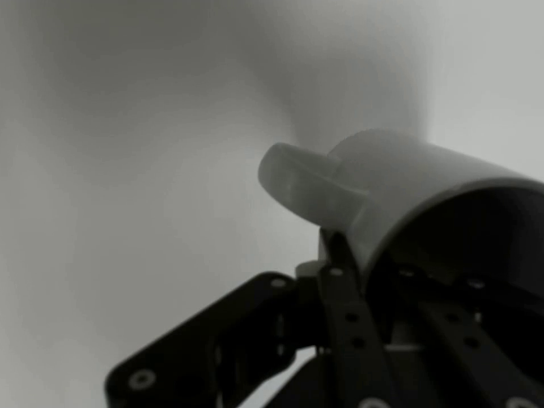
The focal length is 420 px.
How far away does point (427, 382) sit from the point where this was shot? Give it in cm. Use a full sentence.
Point (427, 382) lies at roughly 8.6 cm from the camera.

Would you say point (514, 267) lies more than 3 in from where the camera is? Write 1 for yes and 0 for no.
1

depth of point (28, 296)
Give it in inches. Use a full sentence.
Seen from the camera, point (28, 296) lies at a depth of 10.6 in.

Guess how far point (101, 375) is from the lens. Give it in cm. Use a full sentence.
The camera sees point (101, 375) at a depth of 29.7 cm.

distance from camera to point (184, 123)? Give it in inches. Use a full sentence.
The camera is separated from point (184, 123) by 9.1 in.

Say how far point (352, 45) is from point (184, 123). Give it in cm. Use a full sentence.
distance from point (352, 45) to point (184, 123) is roughly 10.0 cm

